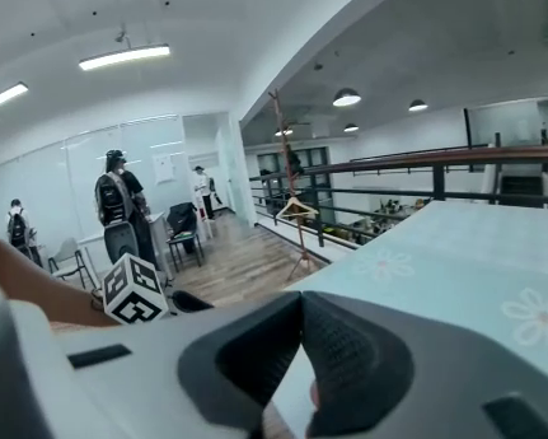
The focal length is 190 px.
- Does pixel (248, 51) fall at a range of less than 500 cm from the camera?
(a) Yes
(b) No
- (a) Yes
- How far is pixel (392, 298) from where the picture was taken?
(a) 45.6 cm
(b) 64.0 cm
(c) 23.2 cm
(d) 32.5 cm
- (d) 32.5 cm
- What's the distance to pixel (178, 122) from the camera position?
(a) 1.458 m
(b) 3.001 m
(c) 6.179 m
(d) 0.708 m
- (b) 3.001 m
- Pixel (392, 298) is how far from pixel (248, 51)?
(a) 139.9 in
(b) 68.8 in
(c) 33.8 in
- (a) 139.9 in
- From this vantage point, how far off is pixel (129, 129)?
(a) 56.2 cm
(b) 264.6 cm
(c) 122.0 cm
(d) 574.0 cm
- (b) 264.6 cm
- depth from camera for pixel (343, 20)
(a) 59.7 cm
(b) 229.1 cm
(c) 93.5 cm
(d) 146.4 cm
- (c) 93.5 cm
